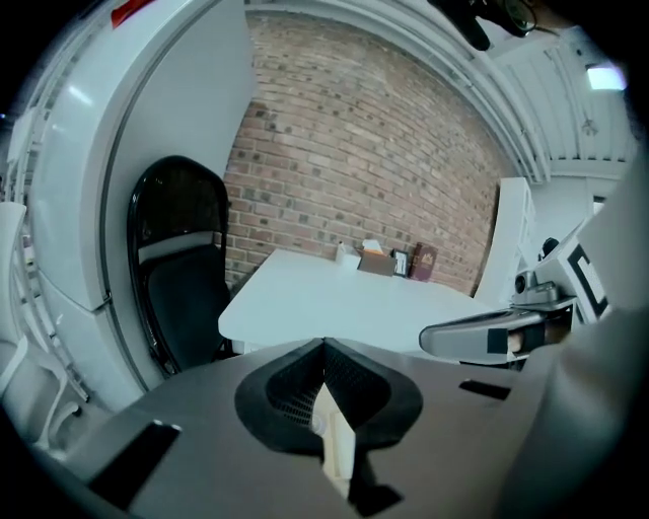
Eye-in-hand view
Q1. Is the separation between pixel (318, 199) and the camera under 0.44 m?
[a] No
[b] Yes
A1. a

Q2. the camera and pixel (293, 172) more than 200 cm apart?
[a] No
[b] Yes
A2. a

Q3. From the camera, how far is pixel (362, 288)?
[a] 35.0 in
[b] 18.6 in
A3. b

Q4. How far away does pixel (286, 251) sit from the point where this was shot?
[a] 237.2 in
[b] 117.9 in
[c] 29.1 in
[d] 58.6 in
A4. c

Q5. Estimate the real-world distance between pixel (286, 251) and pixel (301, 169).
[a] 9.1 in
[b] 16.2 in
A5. b

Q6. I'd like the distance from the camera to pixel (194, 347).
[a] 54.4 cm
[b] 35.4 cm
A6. b

